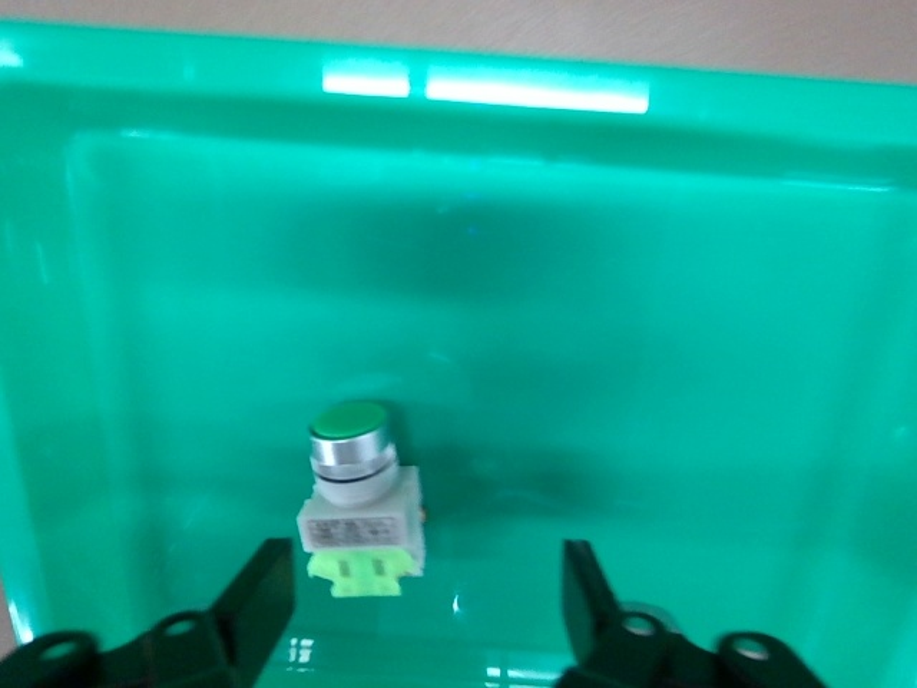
<question>lateral offset of the green button at [358, 493] from the end effector's fingertips.
[A] left 2.4 cm [B] right 2.4 cm</question>
<answer>[A]</answer>
<question>How far forward is the green button at [358, 493], measured from the fingertips along where the gripper points?
[A] 2.1 cm [B] 1.1 cm</question>
<answer>[A]</answer>
<question>Along the gripper frame's vertical axis, how far is the green button at [358, 493] from where the gripper points (centimeters)?</question>
<answer>Up 1.3 cm</answer>
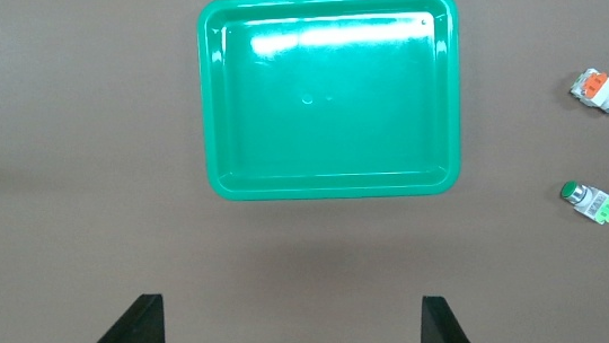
<question>lateral offset of the green tray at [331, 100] from the end effector's fingertips.
[A] left 2.2 cm [B] right 2.2 cm</question>
<answer>[B]</answer>
<question>How far forward is the green tray, measured from the fingertips along where the gripper points?
[A] 90.5 cm [B] 188.0 cm [C] 21.0 cm [D] 43.6 cm</question>
<answer>[D]</answer>
<question>Along the gripper frame's vertical axis, how far is the green tray from where the gripper points?
[A] up 7.7 cm [B] down 7.7 cm</question>
<answer>[A]</answer>
